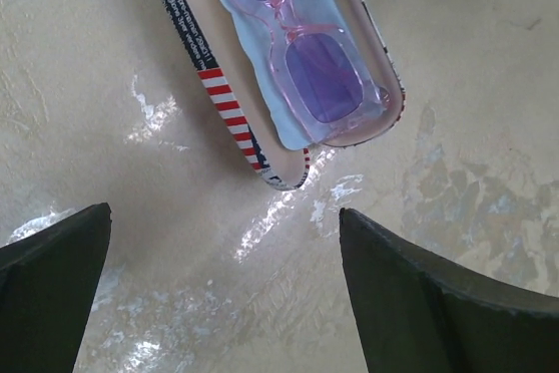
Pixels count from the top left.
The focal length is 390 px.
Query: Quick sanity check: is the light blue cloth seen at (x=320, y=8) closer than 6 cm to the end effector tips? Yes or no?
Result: No.
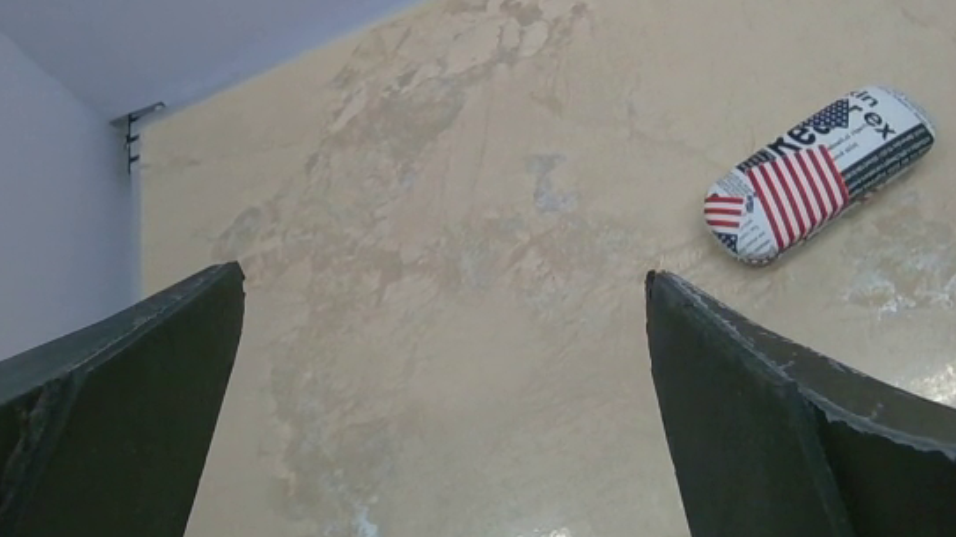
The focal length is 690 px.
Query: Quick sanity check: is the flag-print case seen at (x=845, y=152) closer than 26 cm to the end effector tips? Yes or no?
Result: No.
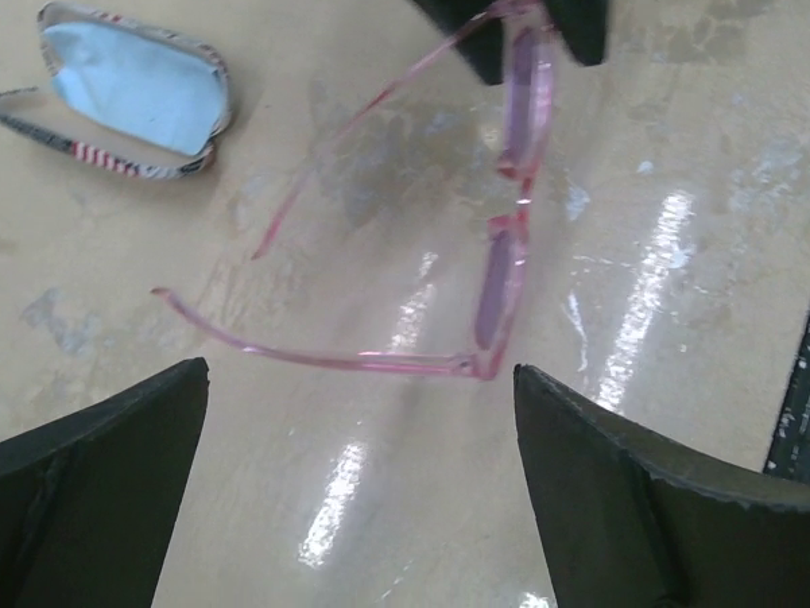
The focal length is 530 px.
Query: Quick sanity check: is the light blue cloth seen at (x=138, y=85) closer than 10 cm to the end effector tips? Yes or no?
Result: No.
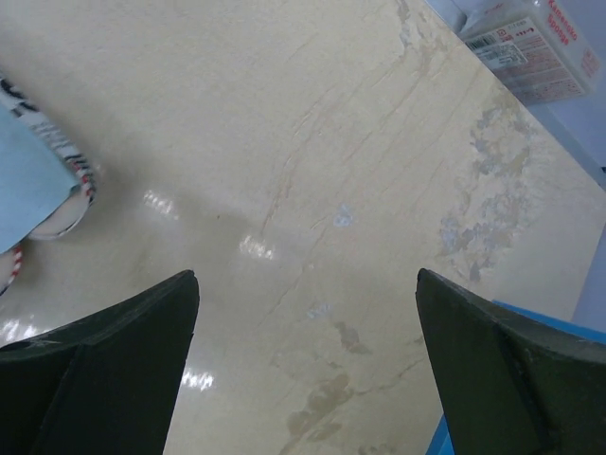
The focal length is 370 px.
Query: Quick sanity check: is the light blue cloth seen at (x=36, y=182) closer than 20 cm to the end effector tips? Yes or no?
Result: Yes.
